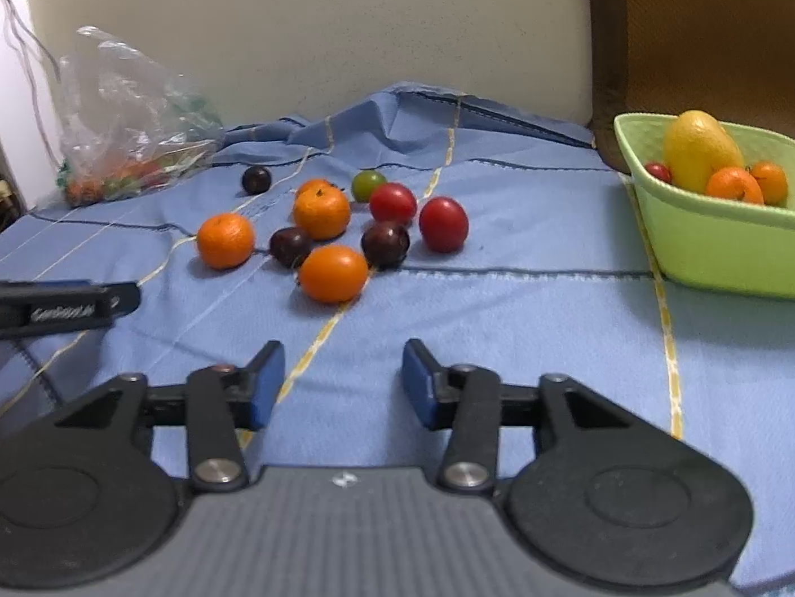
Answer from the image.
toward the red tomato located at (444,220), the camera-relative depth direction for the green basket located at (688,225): farther
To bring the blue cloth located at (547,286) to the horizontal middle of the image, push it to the left.
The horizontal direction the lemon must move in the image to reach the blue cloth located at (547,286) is left.
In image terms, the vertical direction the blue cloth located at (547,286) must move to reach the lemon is up.
